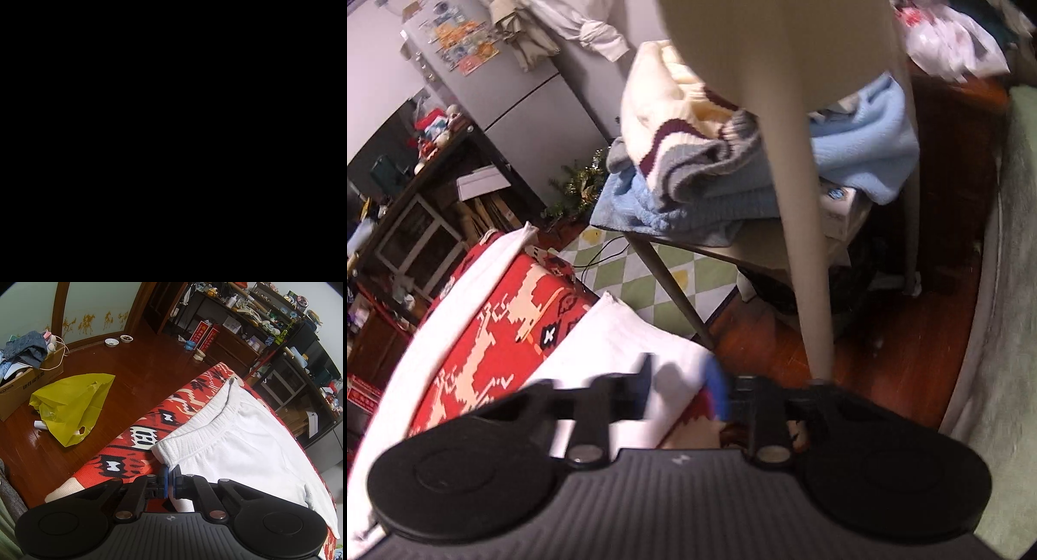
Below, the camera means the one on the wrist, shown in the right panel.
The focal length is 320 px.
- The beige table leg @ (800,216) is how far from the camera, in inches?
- 6.5 in
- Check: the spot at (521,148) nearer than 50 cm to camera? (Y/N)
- N
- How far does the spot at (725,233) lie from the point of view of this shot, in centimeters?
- 29.0 cm
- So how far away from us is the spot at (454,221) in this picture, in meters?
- 1.500 m
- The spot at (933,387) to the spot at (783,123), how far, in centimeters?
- 62.8 cm
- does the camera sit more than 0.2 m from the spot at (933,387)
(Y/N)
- Y
